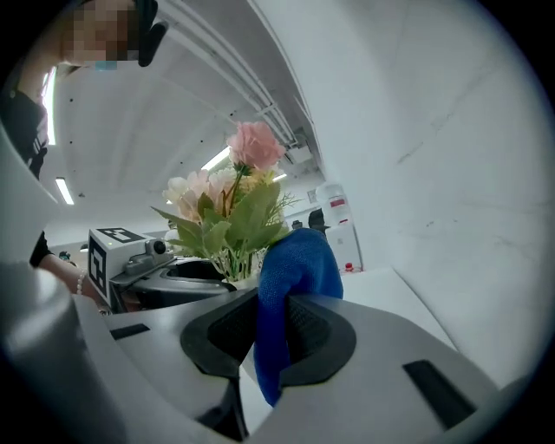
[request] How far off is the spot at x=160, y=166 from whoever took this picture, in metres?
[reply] Estimated at 2.822 metres.
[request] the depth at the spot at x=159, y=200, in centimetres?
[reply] Around 384.0 centimetres.
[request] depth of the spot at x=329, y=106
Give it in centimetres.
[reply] Its depth is about 50.8 centimetres.
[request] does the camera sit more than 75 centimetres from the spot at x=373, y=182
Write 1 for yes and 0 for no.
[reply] 0
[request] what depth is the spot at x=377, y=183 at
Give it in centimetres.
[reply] 37.1 centimetres.
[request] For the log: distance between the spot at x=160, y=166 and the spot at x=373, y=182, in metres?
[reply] They're about 4.518 metres apart.
